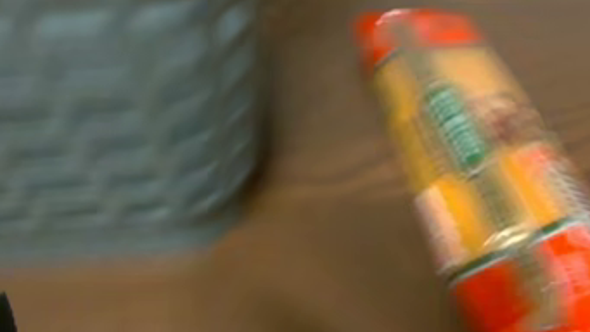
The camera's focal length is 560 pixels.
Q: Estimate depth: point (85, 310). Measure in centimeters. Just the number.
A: 29.7
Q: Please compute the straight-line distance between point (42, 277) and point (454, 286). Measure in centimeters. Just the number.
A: 22.0
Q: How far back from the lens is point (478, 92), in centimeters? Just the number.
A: 34.5
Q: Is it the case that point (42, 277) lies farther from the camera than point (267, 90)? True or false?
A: False
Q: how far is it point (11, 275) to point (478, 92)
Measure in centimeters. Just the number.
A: 29.1
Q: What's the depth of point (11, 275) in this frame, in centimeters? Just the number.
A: 31.5
